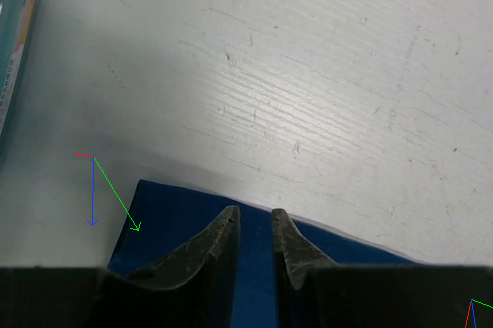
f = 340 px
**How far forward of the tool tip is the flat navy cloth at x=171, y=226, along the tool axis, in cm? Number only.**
1.9

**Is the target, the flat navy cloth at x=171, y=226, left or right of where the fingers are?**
left

